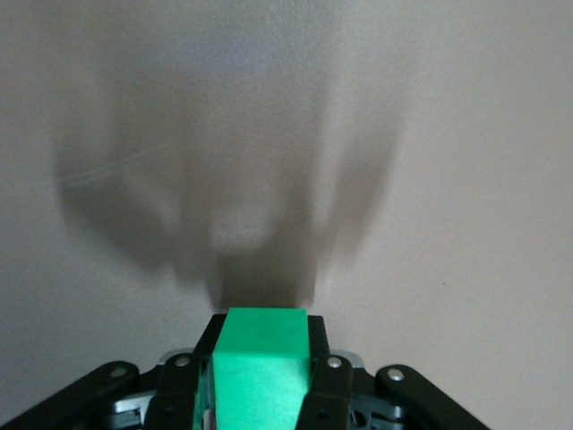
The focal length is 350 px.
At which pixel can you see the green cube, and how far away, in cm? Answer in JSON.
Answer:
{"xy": [262, 359], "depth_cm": 12.1}

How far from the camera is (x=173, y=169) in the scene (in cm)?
14.9

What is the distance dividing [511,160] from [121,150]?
0.570ft

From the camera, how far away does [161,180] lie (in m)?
0.150

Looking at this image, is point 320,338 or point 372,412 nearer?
point 372,412

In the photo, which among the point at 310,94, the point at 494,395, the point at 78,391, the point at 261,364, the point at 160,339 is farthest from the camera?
the point at 494,395

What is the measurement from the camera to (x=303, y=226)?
0.161 m

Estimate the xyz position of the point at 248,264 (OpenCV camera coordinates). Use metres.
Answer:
(-0.019, 0.022, 0.164)

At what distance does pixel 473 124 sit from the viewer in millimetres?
153

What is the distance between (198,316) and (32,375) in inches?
3.56

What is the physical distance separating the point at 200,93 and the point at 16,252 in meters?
0.110

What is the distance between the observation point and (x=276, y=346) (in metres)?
0.126

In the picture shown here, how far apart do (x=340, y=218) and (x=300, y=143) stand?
39mm

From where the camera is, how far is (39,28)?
0.427 ft

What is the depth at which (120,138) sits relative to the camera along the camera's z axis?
14.4 centimetres

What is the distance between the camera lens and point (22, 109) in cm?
13.8

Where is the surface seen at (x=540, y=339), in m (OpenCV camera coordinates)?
(0.139, 0.066, 0.190)

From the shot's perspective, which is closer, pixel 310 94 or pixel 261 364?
pixel 261 364
